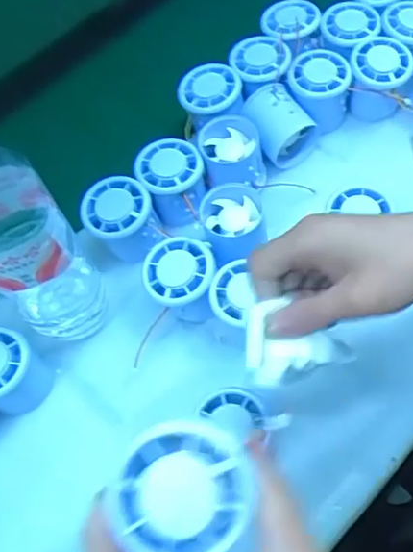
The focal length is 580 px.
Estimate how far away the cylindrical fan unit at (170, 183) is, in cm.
50.4
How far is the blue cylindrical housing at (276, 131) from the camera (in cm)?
52.8
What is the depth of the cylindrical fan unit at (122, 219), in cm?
49.0
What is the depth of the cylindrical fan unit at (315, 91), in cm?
54.1
